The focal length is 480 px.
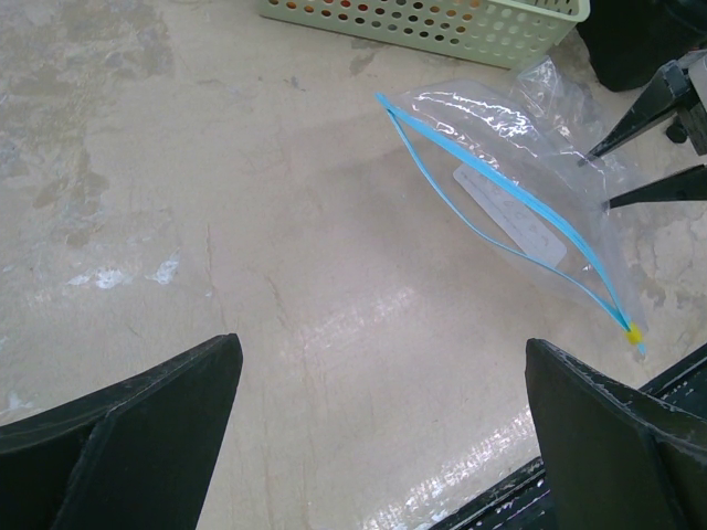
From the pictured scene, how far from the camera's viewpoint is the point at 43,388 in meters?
0.326

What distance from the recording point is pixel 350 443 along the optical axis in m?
0.346

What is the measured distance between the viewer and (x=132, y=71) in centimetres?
39.7

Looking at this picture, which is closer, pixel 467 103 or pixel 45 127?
pixel 467 103

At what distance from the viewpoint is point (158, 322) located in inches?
13.70

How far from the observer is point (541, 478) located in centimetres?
35.7

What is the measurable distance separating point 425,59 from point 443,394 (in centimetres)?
31.1

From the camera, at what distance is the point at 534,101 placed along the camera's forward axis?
433 mm

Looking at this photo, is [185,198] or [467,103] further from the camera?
[185,198]

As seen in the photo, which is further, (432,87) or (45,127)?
(45,127)

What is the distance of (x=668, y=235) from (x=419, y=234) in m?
0.265

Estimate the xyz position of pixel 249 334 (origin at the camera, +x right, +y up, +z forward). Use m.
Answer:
(-0.075, -0.050, 0.356)

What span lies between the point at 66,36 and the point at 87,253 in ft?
0.589

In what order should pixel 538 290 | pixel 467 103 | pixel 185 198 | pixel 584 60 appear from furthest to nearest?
1. pixel 584 60
2. pixel 538 290
3. pixel 185 198
4. pixel 467 103

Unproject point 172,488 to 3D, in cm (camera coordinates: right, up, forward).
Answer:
(-3.9, -4.9, 10.8)

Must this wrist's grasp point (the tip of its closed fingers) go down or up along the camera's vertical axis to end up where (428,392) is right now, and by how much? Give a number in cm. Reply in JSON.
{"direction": "down", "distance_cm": 7.4}

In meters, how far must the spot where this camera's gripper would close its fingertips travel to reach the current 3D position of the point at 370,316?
0.227

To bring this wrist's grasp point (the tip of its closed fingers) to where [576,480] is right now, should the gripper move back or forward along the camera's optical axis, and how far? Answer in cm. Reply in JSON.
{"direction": "back", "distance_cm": 4.9}

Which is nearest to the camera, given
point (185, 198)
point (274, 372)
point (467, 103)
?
point (467, 103)

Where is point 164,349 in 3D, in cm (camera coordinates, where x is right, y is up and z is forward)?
(-13.0, -5.9, 34.4)

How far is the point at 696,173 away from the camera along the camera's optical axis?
0.278 meters

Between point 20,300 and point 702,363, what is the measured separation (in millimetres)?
554

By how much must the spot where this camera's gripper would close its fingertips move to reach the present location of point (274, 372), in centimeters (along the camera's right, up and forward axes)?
(-6.5, -5.3, 20.3)

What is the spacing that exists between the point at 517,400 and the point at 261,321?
21.2 cm

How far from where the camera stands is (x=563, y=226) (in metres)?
0.300

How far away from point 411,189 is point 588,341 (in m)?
0.206

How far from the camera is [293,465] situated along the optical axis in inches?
13.23
